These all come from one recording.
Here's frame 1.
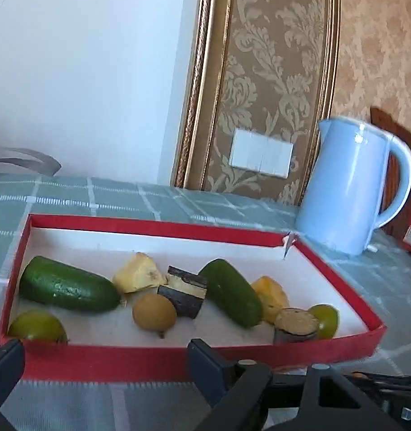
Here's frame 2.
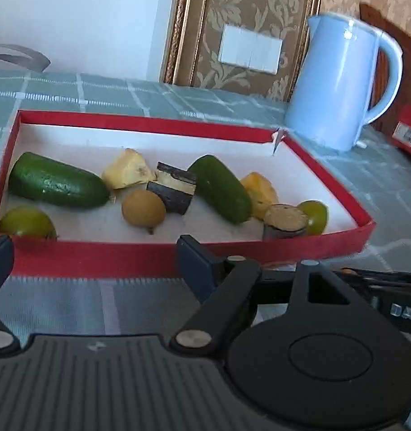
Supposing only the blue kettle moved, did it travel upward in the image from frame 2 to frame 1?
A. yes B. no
B.
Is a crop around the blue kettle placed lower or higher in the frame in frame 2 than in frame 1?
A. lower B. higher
B.
